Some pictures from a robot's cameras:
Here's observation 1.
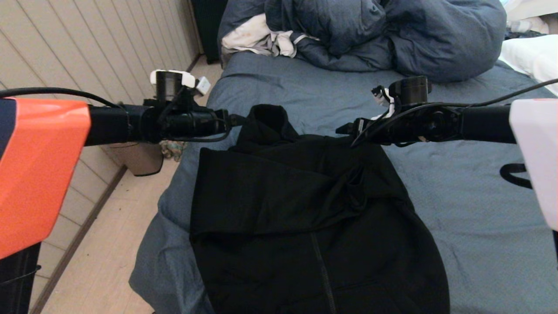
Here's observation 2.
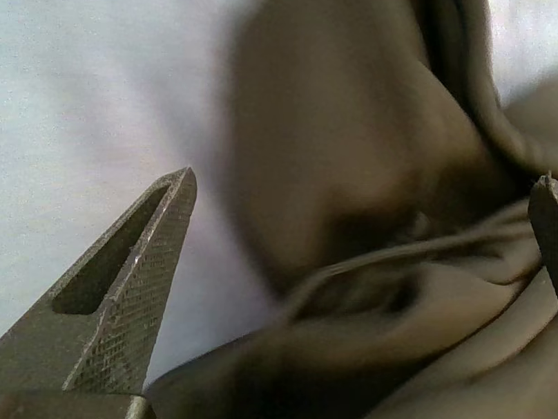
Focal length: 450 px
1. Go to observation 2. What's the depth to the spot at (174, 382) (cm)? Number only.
18.1
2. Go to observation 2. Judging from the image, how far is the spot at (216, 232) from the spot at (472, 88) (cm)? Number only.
15.5
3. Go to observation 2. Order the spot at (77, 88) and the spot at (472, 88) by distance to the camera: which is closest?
spot at (77, 88)
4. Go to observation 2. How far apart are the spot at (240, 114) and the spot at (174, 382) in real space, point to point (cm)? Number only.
11.9
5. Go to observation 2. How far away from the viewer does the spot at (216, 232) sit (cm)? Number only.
21.1
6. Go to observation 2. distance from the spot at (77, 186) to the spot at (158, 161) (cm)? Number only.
3.4
